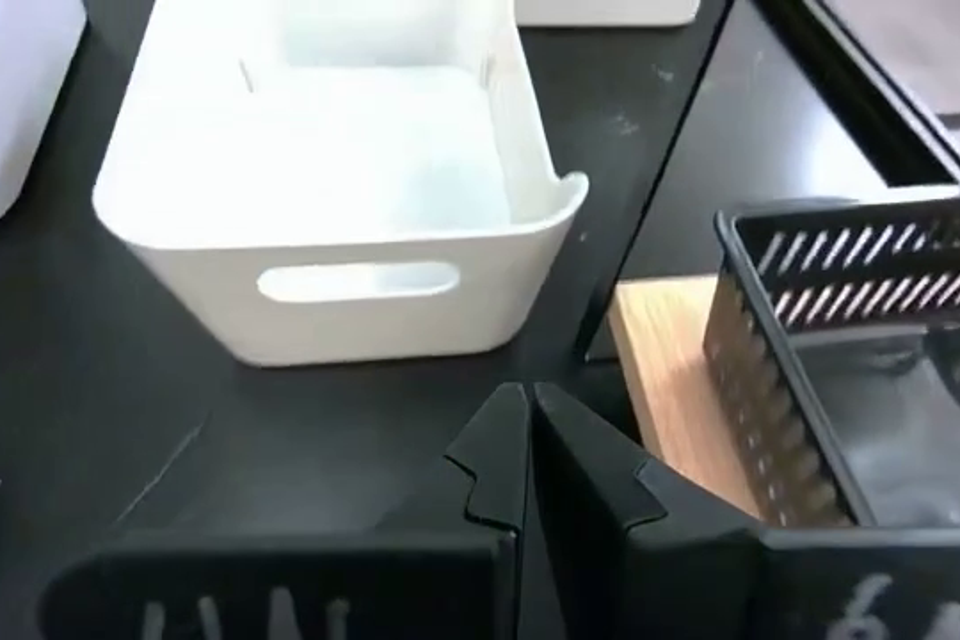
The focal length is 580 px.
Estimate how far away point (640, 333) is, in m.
0.193
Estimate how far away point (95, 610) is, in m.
0.035
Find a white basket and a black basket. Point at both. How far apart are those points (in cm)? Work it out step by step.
White basket: at (338, 169), depth ~ 29.2 cm
Black basket: at (880, 338), depth ~ 20.6 cm
Offset in the image plane ~ 23.1 cm
Depth offset = 29.2 - 20.6 = 8.6 cm
Distance = sqrt(offset in the image plane**2 + depth offset**2) = sqrt(23.1**2 + 8.6**2) = 24.6 cm
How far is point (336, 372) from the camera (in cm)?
23.4
